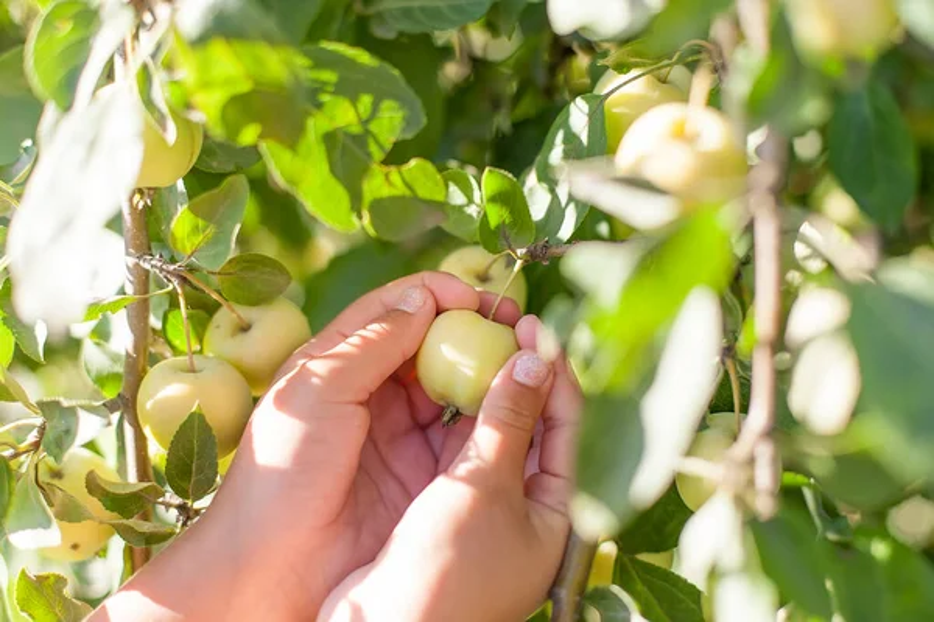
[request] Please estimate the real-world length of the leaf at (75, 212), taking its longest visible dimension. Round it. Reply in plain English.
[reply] Around 0.09 m long.
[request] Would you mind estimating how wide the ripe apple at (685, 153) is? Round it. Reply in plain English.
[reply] Maybe 0.05 m.
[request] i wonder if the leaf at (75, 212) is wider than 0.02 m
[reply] Yes
